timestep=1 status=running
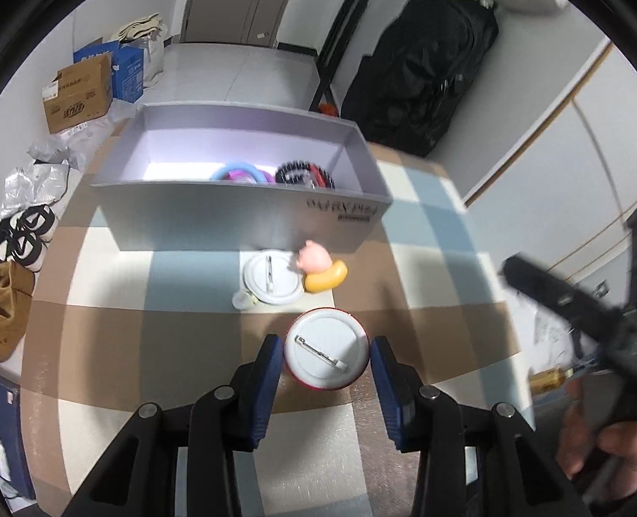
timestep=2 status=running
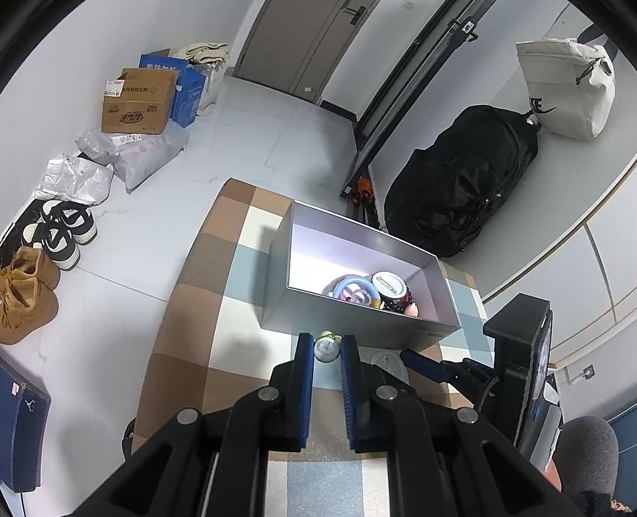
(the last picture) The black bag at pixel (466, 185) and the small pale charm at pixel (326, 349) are 51 cm apart.
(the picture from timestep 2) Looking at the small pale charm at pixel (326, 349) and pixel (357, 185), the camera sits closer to the small pale charm at pixel (326, 349).
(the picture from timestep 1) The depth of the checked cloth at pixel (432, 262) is 24 cm.
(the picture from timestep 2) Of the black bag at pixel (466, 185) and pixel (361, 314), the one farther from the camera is the black bag at pixel (466, 185).
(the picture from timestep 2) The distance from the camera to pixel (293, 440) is 6 cm.
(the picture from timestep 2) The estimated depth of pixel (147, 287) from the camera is 58 cm.
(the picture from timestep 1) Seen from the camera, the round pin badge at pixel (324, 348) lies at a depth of 12 cm.
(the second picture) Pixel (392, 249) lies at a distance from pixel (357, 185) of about 102 cm.
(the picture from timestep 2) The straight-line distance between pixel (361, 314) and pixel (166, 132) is 103 cm.
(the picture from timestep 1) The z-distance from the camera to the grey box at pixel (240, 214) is 15 cm.
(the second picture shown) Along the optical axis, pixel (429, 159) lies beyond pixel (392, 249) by 31 cm.
